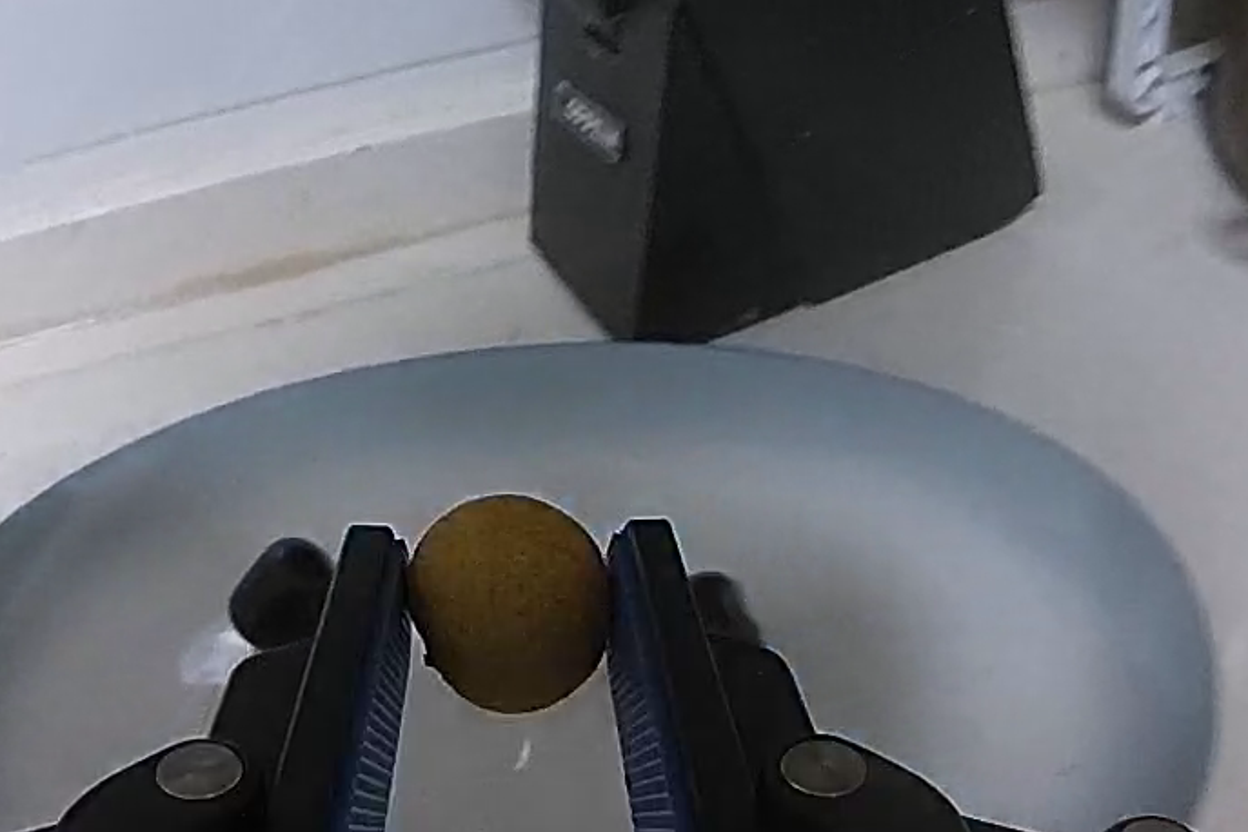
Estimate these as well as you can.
### Judging by the image, how wide do you think the small yellow-brown round fruit at pixel x=502, y=582 is? Use a full sentence.
The breadth of the small yellow-brown round fruit at pixel x=502, y=582 is about 0.020 metres.

### How far does the plate at pixel x=976, y=605 sit from the small yellow-brown round fruit at pixel x=502, y=582? Use a full sentence.
The Euclidean distance from the small yellow-brown round fruit at pixel x=502, y=582 to the plate at pixel x=976, y=605 measures 0.185 metres.

### What's the distance from my viewpoint to the small yellow-brown round fruit at pixel x=502, y=582? Use a full sentence.
The camera's distance to the small yellow-brown round fruit at pixel x=502, y=582 comes out to 0.109 metres.

### Which is the more faraway one, the black knife block or the plate? Use a full sentence.
Between the black knife block and the plate, the object deeper in the scene is the black knife block.

